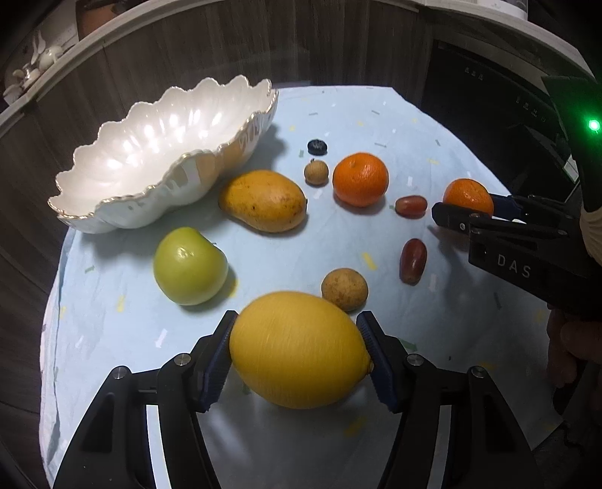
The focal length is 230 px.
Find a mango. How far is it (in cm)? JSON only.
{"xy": [263, 201], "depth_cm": 15.4}
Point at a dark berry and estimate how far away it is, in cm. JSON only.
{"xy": [317, 146], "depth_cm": 22.8}
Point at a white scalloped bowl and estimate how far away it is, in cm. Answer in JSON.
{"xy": [162, 150], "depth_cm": 25.7}
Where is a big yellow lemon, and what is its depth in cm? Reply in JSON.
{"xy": [297, 350], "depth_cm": 7.4}
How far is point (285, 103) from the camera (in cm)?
32.3
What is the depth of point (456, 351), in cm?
11.6
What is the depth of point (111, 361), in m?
0.115
